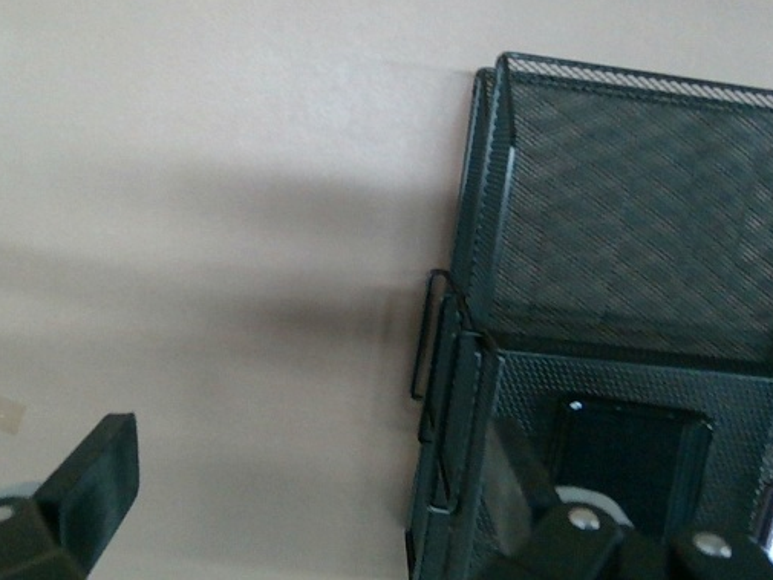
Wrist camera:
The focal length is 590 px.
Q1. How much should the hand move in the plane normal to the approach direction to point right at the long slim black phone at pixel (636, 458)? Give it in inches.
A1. Shift 5.5 inches to the right and 2.5 inches down.

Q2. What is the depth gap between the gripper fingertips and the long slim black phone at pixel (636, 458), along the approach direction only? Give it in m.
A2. 0.098 meters.

